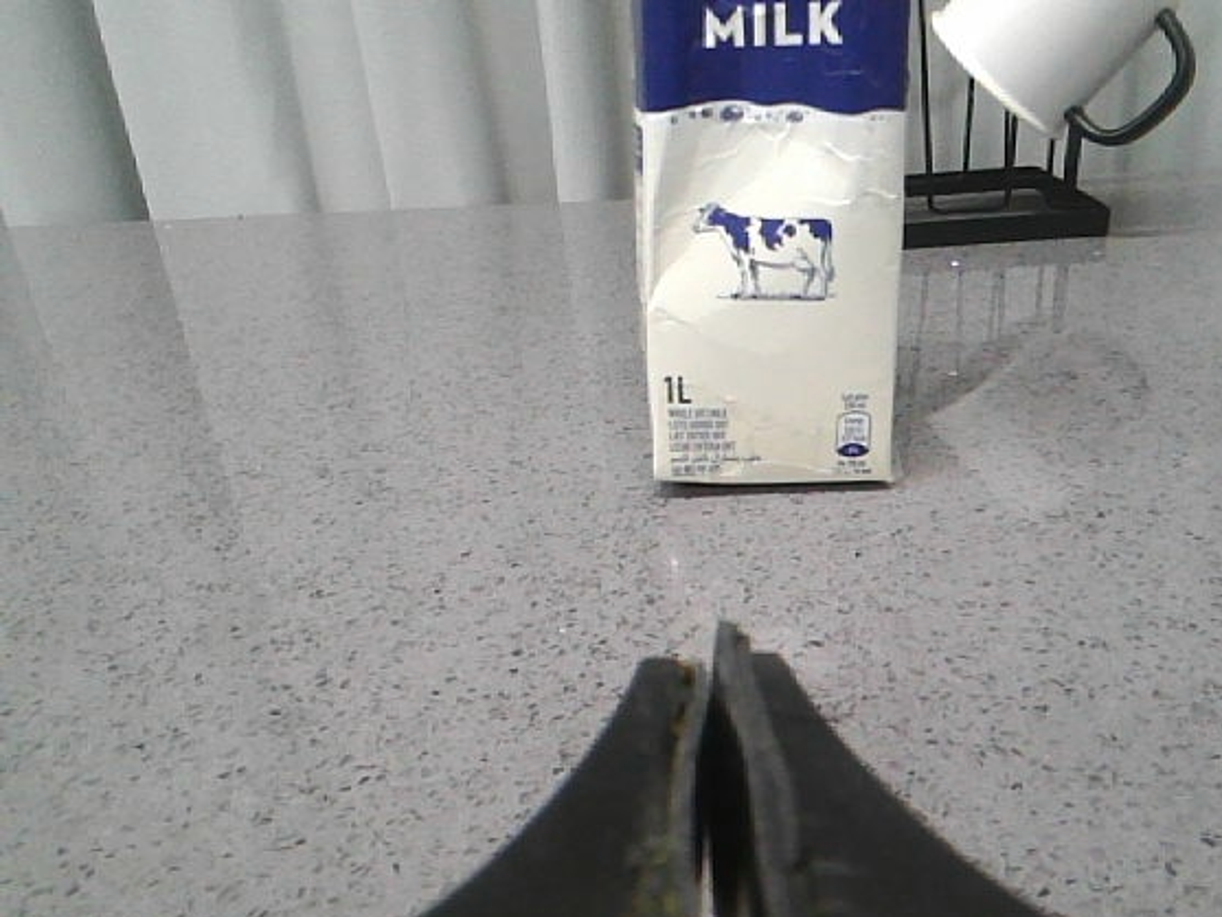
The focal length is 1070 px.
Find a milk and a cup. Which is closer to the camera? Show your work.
Milk: pixel (768, 202), depth: about 29.2 cm
Cup: pixel (1041, 55), depth: about 51.6 cm
Comparison: 29.2 < 51.6
Closer: milk
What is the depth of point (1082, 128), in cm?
54.1
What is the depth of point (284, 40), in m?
0.721
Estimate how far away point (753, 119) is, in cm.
28.4
